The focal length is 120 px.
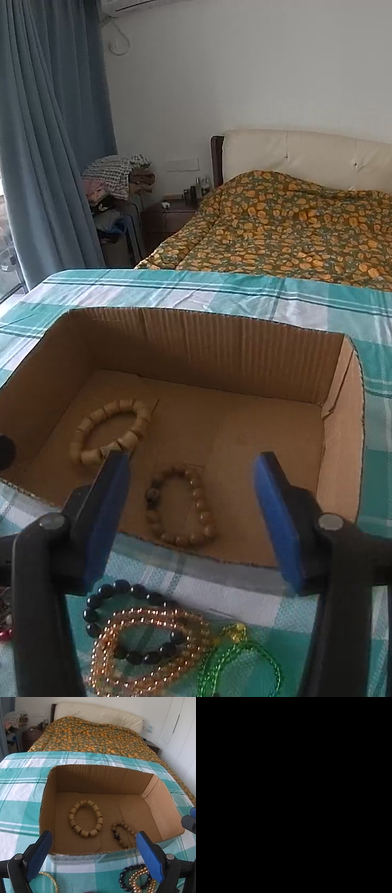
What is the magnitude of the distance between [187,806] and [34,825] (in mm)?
569

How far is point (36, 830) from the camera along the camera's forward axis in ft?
0.758

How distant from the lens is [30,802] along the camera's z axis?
0.280m

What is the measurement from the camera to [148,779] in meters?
0.336

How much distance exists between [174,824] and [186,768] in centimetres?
212.1

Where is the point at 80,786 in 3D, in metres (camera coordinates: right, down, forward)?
(-0.047, -0.023, 0.315)

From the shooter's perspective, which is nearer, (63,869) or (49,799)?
(63,869)

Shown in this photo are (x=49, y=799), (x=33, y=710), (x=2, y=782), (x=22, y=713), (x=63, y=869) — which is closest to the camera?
(x=63, y=869)

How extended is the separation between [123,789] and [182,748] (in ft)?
7.411

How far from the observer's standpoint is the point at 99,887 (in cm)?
17.4

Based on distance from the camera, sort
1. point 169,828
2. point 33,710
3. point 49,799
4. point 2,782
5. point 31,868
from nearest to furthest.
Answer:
point 31,868
point 49,799
point 169,828
point 2,782
point 33,710

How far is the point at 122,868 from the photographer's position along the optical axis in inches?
8.23

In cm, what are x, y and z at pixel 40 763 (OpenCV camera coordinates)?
(-22.7, -12.6, 41.8)

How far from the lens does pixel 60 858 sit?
151mm

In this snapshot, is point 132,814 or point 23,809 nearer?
point 23,809

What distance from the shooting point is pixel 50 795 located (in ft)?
0.788

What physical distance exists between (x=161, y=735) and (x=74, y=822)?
115.35 inches

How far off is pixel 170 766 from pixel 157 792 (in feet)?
7.601

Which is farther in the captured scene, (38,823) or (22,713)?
(22,713)

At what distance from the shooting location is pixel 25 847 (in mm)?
196

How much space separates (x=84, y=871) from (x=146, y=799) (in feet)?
0.931

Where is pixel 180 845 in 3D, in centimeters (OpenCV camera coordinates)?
(25.1, 14.7, 26.8)

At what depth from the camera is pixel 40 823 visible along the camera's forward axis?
0.523 feet
